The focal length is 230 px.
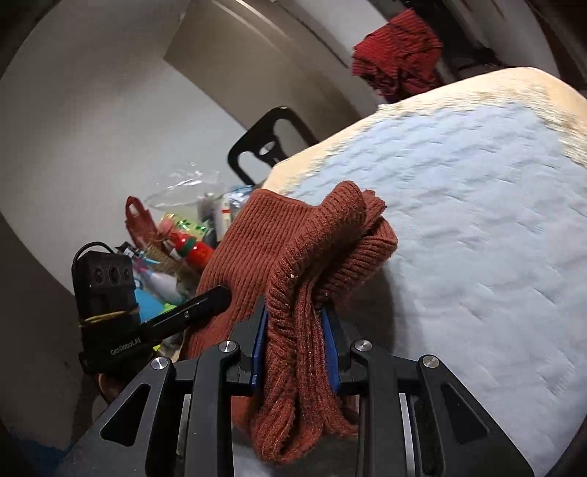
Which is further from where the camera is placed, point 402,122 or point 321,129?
point 321,129

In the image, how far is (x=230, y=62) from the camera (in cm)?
85.9

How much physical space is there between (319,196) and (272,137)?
23.38 inches

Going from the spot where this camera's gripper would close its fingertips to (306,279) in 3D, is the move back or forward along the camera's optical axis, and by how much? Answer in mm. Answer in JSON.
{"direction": "back", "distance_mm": 24}

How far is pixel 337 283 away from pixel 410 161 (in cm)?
24.0

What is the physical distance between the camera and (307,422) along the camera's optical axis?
7.5 cm

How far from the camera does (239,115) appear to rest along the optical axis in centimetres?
115.5

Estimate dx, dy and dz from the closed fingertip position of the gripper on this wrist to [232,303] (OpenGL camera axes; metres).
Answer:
(-0.045, -0.005, -0.029)

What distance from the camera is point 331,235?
0.351 feet

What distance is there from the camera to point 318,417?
7.5cm

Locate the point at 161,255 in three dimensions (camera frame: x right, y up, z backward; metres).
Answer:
(-0.473, -0.033, -0.726)

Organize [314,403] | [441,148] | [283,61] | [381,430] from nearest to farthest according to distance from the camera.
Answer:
[381,430], [314,403], [441,148], [283,61]

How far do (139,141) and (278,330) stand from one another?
118.7cm

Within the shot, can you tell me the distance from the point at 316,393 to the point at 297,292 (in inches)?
1.86

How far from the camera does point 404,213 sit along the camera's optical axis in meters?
0.219

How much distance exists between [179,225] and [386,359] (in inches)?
33.57

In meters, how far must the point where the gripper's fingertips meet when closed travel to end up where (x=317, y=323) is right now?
0.033

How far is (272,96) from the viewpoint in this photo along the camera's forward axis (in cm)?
99.0

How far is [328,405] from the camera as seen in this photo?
3.02 inches

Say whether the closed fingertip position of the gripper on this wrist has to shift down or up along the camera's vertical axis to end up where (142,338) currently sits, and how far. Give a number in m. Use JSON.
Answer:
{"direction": "down", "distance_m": 0.034}

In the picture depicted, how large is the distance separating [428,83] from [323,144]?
654mm

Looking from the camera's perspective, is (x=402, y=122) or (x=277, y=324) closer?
(x=277, y=324)

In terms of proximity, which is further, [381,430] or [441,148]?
[441,148]

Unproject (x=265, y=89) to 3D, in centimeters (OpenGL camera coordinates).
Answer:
(-13.7, 82.2, -96.5)

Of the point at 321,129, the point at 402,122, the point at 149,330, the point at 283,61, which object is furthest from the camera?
the point at 321,129

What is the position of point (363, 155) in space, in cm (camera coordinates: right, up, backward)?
(12.6, 16.2, -36.3)

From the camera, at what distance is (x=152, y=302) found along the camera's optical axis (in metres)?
0.572
